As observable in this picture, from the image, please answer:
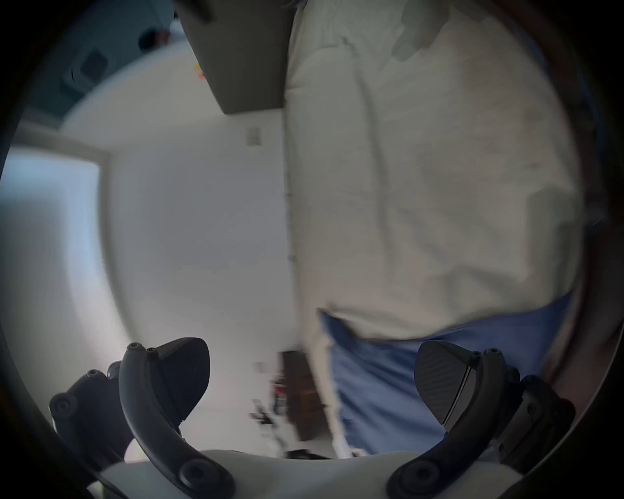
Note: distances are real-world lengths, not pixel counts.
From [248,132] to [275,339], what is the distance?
1606 mm

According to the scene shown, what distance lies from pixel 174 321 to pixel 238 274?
73.0cm

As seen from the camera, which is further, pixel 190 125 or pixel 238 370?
pixel 238 370

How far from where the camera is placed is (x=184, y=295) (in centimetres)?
114.3

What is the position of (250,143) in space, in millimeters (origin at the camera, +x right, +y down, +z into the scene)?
(-408, -702, 1043)

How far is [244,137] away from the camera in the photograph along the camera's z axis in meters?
1.02

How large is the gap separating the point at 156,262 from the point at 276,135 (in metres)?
1.23

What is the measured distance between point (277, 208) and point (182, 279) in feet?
2.82

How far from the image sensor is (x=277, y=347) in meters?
1.47

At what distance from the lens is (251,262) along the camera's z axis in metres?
1.24

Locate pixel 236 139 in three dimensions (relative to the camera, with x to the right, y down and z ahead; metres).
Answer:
(-0.501, -0.731, 1.011)

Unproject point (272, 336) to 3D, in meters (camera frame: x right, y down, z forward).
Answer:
(-0.337, 0.718, 1.426)

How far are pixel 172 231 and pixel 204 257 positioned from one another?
0.968 feet

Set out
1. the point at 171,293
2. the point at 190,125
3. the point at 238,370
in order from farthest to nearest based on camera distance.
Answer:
the point at 238,370 > the point at 171,293 > the point at 190,125

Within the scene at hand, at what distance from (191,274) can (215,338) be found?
1.931 ft

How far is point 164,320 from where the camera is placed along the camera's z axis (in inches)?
44.84

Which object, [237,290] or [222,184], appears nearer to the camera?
[222,184]

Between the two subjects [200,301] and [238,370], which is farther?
[238,370]

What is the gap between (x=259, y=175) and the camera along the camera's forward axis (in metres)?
1.11

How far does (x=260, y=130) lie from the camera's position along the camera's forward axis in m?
1.03

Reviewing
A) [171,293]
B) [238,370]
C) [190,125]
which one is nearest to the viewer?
[190,125]

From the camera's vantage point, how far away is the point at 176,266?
1086 mm

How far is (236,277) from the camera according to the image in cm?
123.0
